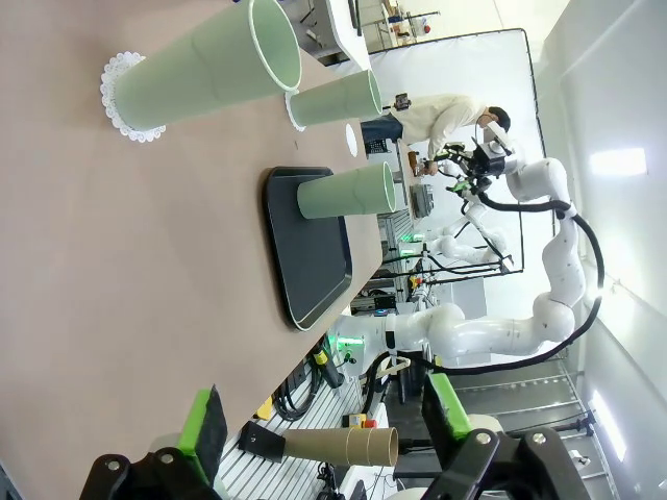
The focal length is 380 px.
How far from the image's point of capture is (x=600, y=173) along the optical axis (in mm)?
3281

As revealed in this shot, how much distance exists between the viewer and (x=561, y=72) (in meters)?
3.550

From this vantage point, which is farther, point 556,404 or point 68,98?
point 556,404

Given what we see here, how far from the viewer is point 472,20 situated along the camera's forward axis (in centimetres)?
352.7

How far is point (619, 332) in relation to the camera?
10.585 ft

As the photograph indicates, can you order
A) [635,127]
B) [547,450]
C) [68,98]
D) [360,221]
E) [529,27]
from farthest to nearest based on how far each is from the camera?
1. [529,27]
2. [635,127]
3. [360,221]
4. [68,98]
5. [547,450]

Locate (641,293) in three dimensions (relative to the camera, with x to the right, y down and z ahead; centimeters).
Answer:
(304.8, 33.4, 275.4)

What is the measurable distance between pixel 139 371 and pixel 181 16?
416 millimetres

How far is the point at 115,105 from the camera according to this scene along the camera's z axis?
0.286m

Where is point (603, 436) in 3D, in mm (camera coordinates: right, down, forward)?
(3244, 2087, 3224)

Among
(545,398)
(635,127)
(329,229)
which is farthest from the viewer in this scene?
(545,398)

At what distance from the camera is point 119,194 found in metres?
0.293

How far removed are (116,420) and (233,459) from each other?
0.416 metres

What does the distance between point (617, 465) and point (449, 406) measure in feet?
15.634

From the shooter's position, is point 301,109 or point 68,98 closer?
point 68,98

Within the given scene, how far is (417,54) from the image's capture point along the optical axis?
10.179 feet

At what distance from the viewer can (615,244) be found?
3.214 meters

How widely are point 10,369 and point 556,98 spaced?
16.632 ft

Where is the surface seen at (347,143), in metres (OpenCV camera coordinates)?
(0.066, -0.365, 1.156)

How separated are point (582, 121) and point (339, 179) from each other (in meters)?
4.266

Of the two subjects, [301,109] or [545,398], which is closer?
[301,109]

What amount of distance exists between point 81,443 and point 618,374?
4.740 m

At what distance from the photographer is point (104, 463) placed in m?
0.081
